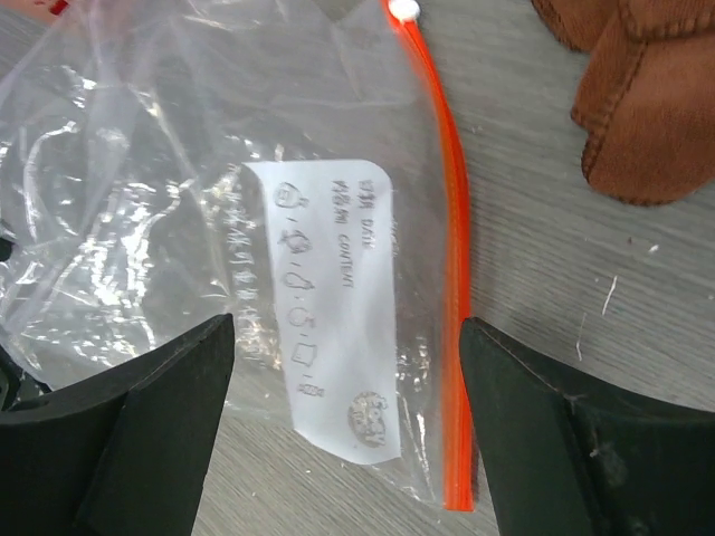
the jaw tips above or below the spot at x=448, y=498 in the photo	above
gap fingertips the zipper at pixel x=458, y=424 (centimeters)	9.2
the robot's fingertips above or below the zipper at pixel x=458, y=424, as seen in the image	above
